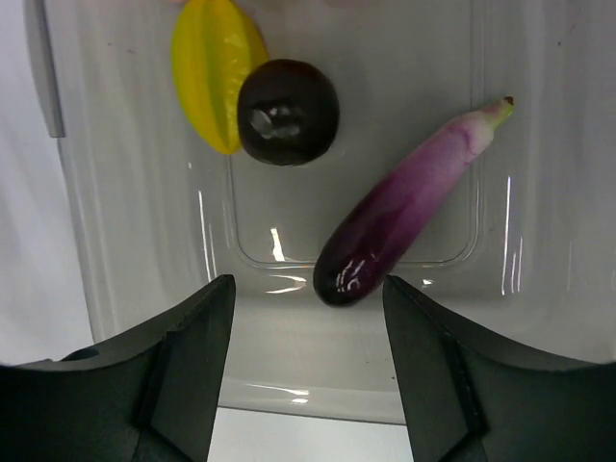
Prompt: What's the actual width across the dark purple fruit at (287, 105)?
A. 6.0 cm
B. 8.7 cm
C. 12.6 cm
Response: A. 6.0 cm

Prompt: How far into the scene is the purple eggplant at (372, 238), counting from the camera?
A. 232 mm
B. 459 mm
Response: A. 232 mm

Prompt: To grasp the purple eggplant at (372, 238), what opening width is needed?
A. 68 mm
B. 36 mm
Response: B. 36 mm

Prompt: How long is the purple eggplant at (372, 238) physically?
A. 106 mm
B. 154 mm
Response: B. 154 mm

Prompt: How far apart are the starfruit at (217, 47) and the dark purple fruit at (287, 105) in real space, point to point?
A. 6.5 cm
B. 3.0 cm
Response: A. 6.5 cm

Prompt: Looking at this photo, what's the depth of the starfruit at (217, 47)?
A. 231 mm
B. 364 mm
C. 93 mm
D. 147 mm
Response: A. 231 mm

